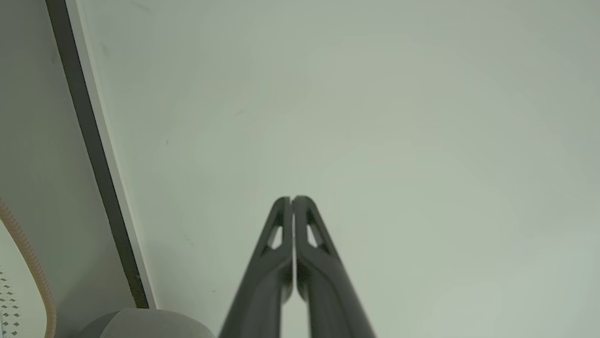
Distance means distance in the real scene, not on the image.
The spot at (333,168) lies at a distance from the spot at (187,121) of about three hundred forty-eight millimetres.
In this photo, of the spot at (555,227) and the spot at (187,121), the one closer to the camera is the spot at (187,121).
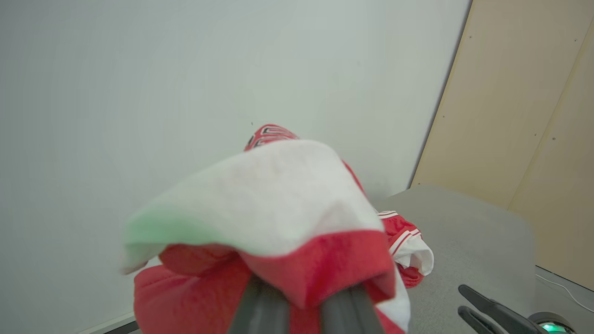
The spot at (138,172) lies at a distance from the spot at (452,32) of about one thousand seven hundred twelve millimetres.
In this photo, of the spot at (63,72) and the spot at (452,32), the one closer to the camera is the spot at (63,72).
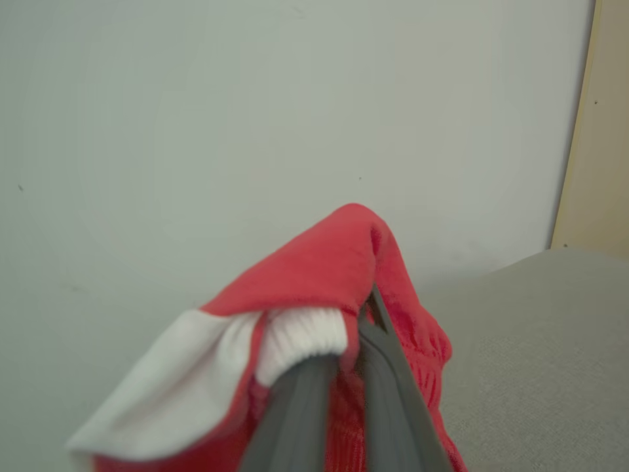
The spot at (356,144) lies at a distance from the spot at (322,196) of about one hundred twenty millimetres.
